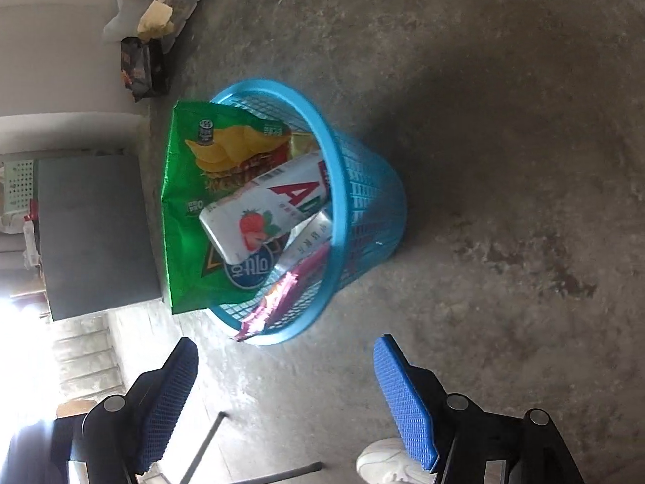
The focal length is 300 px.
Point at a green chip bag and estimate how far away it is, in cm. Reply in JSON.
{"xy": [190, 174], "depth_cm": 27.5}
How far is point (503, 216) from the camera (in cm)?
27.4
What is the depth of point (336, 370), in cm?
47.2
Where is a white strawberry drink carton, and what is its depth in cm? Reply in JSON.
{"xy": [264, 219], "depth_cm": 25.8}
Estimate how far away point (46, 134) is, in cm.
74.5
